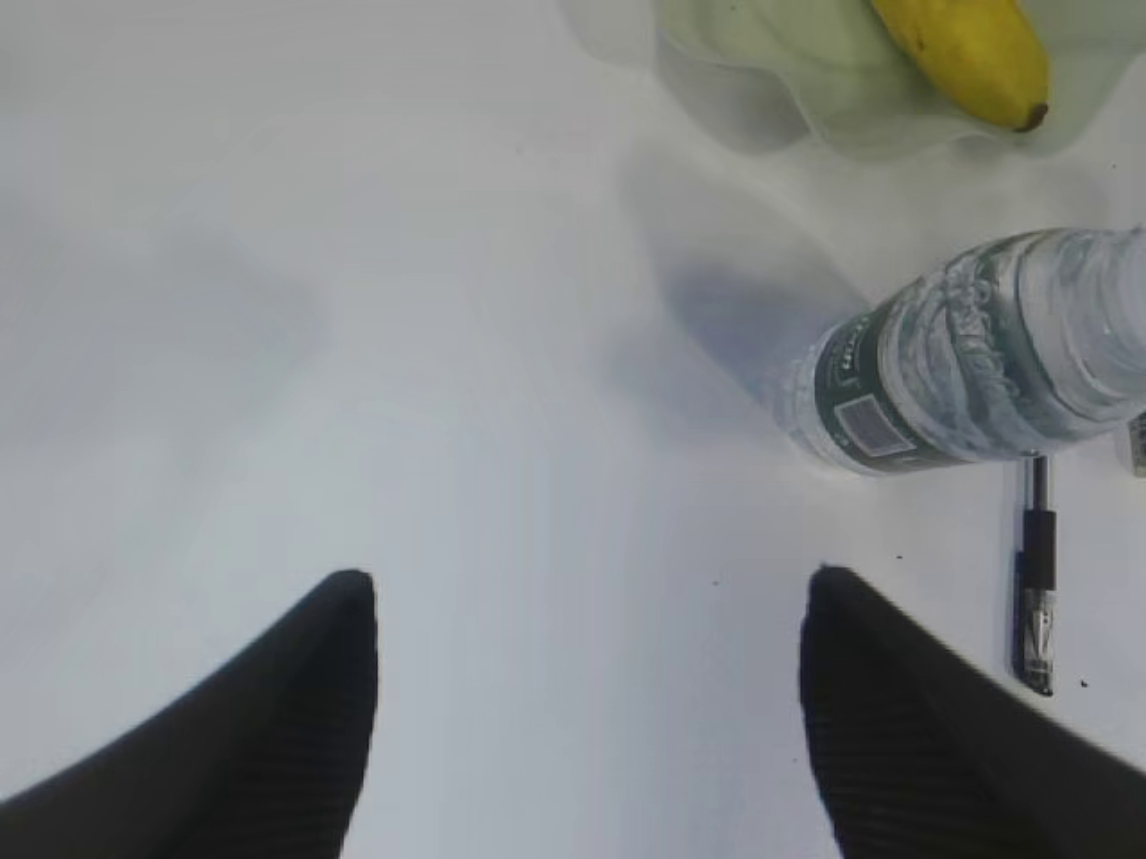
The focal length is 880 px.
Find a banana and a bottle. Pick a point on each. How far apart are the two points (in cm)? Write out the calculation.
Banana: at (980, 52), depth ≈ 32.2 cm
Bottle: at (1009, 357), depth ≈ 21.6 cm
Difference across the image ≈ 12.3 cm
Depth difference = 32.2 - 21.6 = 10.6 cm
Total distance = √(difference across the image² + depth difference²) = √(12.3² + 10.6²) = 16.2 cm
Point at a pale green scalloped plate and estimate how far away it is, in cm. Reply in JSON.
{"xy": [862, 93], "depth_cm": 36.4}
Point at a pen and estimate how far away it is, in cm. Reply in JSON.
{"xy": [1041, 523], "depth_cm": 33.7}
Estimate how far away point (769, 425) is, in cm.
33.8
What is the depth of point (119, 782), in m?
0.071
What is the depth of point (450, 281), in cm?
33.2
